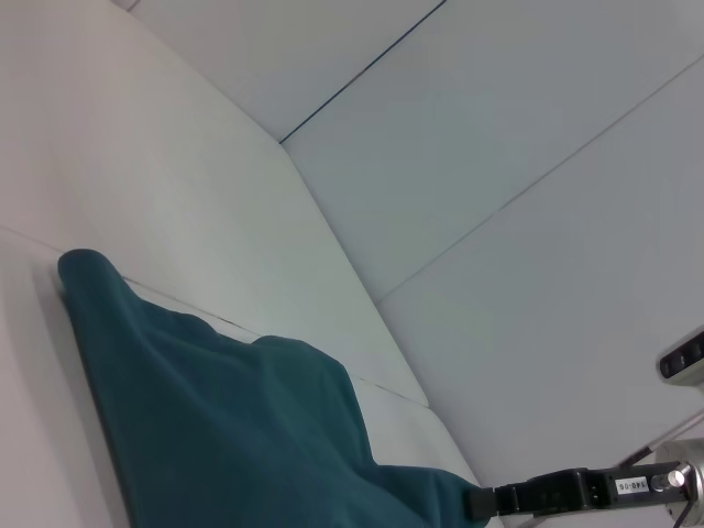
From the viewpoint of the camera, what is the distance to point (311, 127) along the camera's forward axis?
124.4cm

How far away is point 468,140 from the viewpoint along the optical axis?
1.072m

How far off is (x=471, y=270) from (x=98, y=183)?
61.9 cm

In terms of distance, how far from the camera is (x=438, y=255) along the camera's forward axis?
104.8 cm

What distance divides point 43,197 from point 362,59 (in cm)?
84.5

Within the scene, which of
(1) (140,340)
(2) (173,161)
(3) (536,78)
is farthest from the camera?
(3) (536,78)

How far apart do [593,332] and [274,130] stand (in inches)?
26.07

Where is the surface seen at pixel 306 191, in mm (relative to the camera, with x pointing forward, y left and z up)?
(1180, 68, 136)

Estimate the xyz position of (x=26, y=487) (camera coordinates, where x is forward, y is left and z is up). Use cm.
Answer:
(29.0, 13.6, -9.4)

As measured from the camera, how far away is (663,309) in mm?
860

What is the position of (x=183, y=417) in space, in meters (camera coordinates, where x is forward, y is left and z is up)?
(0.344, 0.083, -0.076)

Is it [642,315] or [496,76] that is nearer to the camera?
[642,315]

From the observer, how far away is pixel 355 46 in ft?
3.834

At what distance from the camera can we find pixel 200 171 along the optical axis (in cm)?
76.6

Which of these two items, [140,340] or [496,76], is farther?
[496,76]

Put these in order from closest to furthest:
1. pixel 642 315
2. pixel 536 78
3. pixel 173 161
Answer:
1. pixel 173 161
2. pixel 642 315
3. pixel 536 78

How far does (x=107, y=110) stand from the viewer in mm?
649

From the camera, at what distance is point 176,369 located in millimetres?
372

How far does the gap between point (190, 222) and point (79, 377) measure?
29.3cm

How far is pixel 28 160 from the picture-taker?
0.467 metres

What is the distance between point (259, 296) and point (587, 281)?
48.8cm

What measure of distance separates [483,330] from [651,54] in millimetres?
456

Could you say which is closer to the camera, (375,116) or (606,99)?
(606,99)
